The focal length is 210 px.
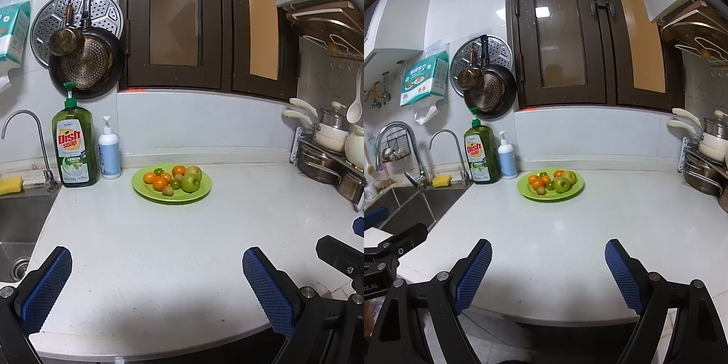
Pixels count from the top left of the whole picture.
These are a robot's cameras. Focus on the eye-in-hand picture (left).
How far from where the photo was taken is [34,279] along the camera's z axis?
67 millimetres

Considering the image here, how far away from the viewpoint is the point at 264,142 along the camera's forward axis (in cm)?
79.2

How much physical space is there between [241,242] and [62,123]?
50.9 centimetres

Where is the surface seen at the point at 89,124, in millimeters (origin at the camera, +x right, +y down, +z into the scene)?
(-242, -155, 492)

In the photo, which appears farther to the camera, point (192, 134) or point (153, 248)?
point (192, 134)

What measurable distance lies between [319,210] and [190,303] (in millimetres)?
482

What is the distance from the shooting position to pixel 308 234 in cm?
42.3

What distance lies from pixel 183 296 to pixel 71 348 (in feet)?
0.600

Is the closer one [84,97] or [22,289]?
[22,289]

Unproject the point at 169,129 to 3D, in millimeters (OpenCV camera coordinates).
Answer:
(-40, -173, 673)

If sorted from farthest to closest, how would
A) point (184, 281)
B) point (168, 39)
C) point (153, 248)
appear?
point (168, 39) → point (153, 248) → point (184, 281)

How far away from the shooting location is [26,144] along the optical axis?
0.550m

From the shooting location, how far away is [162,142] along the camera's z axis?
2.255 ft

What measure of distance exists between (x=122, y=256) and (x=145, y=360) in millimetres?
189

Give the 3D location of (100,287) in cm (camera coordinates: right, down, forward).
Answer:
(-12.4, 16.6, 27.5)

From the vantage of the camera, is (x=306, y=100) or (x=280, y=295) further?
(x=306, y=100)

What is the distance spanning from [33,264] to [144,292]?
0.215 meters

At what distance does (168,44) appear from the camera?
614 millimetres

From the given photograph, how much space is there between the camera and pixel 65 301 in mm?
239

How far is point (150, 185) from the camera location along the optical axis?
57.2cm

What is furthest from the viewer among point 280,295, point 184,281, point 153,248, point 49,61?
point 49,61

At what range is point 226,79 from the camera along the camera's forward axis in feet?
2.303

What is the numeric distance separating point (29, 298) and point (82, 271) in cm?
28.2
